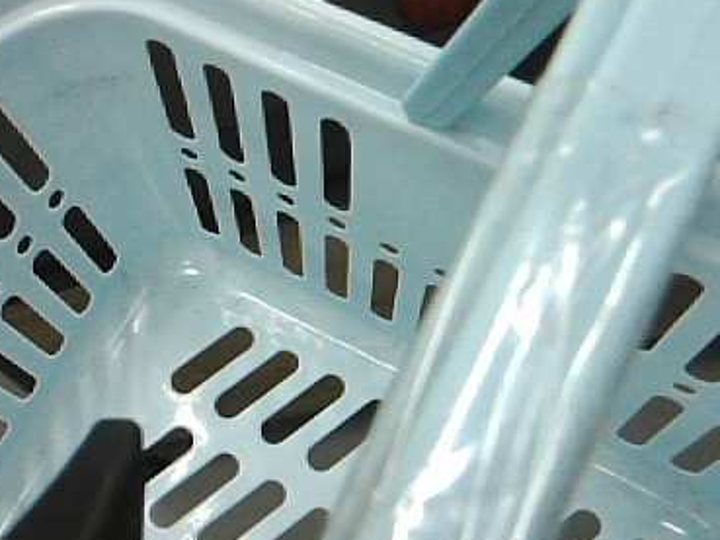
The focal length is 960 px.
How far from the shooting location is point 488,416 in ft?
0.274

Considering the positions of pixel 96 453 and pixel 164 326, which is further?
pixel 164 326

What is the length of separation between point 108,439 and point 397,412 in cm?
3.9

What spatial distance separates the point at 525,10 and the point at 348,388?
7.87 inches

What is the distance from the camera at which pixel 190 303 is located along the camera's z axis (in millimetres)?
347

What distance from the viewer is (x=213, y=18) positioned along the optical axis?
0.710 feet

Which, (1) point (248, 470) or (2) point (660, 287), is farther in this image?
(1) point (248, 470)

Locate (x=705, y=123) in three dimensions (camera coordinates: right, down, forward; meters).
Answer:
(0.032, -0.014, 0.094)

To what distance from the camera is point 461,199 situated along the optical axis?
229 millimetres

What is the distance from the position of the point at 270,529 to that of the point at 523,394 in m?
0.290

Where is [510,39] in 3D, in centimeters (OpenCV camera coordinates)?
(2.5, -3.9, 16.4)

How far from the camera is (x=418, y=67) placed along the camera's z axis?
0.199 m

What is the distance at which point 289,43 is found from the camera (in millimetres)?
212

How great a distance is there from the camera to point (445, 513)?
79 mm

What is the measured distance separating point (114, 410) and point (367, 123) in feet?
0.560

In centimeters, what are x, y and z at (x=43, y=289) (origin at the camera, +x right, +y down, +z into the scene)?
(-11.1, 0.7, 33.0)

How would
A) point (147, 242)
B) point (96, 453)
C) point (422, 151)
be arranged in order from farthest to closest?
point (147, 242)
point (422, 151)
point (96, 453)

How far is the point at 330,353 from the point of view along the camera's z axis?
339 mm

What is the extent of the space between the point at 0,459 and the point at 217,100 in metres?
0.162

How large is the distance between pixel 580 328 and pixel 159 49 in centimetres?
17.6

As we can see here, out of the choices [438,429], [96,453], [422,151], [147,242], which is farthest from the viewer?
[147,242]

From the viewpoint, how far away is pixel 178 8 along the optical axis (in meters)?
0.218

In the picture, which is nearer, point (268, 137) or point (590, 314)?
point (590, 314)
